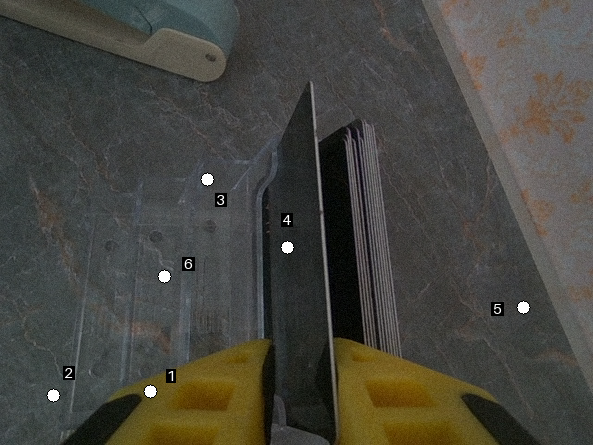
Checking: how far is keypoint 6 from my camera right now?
7.7 inches.
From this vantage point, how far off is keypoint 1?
2.5 inches.
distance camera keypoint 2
6.6 inches.
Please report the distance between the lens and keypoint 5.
10.2 inches.
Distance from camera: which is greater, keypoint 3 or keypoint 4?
Keypoint 3.
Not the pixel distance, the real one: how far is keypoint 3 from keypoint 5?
9.3 inches.
